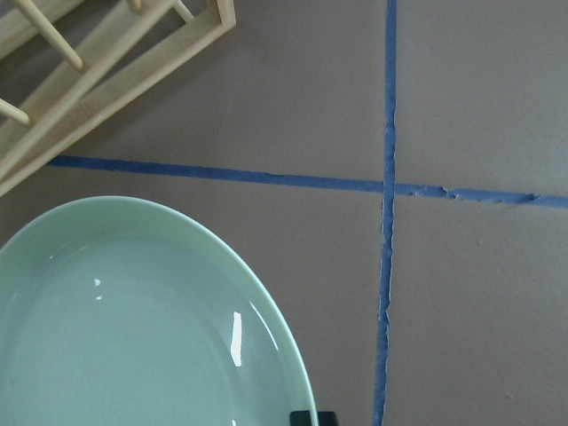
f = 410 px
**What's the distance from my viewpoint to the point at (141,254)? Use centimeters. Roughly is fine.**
19

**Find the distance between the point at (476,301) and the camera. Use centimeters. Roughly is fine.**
35

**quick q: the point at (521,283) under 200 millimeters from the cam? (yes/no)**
No

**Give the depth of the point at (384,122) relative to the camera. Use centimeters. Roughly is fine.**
37

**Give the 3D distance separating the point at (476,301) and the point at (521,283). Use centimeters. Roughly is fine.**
4

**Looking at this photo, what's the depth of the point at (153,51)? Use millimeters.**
353

